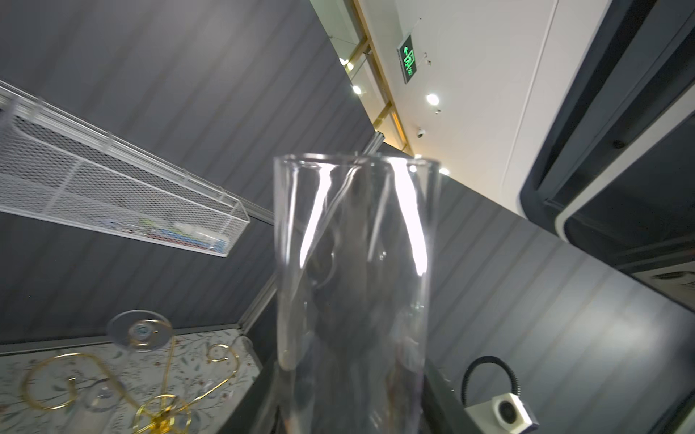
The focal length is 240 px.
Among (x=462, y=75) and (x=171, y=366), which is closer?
(x=171, y=366)

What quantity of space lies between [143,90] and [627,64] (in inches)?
106.81

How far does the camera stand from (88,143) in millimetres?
414

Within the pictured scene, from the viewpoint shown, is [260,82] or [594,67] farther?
[594,67]

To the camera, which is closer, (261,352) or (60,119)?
(60,119)

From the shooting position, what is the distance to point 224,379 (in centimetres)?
75.5

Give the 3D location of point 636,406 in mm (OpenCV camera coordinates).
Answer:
(641, 393, 538)

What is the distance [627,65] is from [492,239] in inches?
80.11

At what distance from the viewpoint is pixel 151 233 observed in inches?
18.89

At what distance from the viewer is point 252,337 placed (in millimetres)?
1025

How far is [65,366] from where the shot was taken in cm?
52.8

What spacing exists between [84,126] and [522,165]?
3.095m

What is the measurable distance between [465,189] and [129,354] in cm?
106.8

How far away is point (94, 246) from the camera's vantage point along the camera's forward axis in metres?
0.529

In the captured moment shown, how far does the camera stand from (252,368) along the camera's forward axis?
2.827 feet

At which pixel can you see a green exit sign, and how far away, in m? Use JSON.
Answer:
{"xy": [406, 60], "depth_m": 1.973}

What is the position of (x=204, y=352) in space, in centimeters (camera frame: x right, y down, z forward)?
(-46.4, 41.0, 78.6)

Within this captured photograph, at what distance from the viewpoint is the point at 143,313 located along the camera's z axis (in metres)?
0.349
